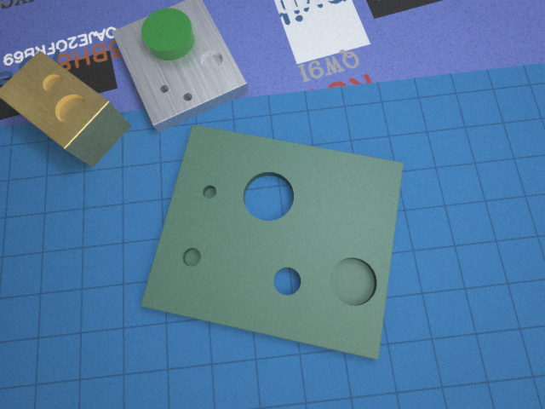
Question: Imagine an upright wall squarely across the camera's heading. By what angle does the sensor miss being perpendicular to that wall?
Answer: 14 deg

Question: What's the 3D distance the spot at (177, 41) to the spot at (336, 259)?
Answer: 8 in

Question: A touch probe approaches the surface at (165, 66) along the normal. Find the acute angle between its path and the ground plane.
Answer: 90 deg

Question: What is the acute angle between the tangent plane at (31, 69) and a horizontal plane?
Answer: 0 deg

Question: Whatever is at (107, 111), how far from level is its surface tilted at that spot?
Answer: 89 deg

